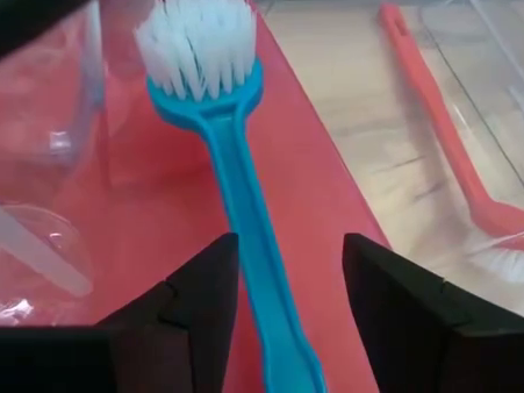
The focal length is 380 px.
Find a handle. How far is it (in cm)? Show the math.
Location: (415, 69)
Opposite edges: (383, 3), (480, 199)
Span in the image = √((480 - 383)² + (199 - 3)²) = 219 px
Actual span ≈ 14.8 cm
Distance = focal length × actual span / span in the image = 380 × 14.8 / 219 = 25.7 cm
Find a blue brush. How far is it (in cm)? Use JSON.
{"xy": [195, 36], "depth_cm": 11.4}
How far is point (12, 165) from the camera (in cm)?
16.6
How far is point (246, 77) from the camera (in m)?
0.122
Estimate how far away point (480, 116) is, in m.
0.257
